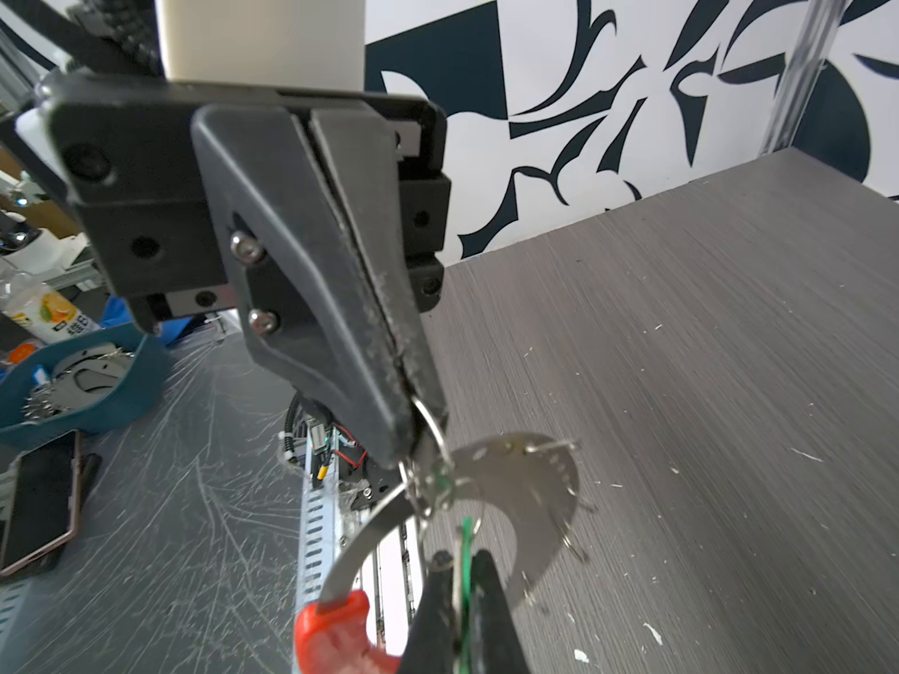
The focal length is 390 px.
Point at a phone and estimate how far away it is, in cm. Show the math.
Pixel: (43, 519)
Opposite edges: (35, 559), (59, 436)
Apparent size = √((59 − 35)² + (559 − 436)²) = 125 px
Actual size ≈ 16.2 cm
Distance = focal length × actual size ÷ apparent size = 390 × 16.2 ÷ 125 = 50.5 cm
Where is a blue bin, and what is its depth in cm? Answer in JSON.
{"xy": [150, 355], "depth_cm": 59.1}
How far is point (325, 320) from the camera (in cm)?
7.5
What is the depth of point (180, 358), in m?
0.65
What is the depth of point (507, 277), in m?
0.60
